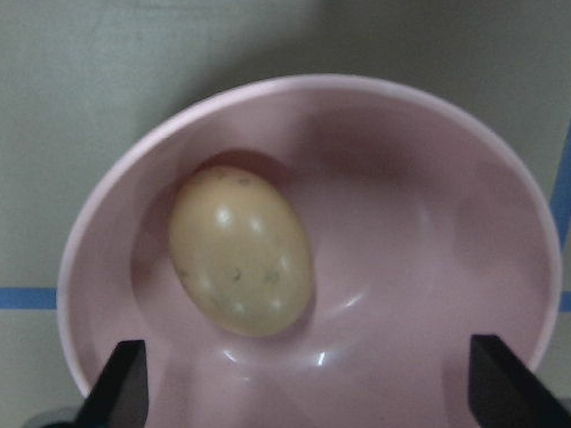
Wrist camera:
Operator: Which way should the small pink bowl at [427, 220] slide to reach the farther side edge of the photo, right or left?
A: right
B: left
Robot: B: left
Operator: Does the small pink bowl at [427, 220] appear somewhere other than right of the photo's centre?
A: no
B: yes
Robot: A: no
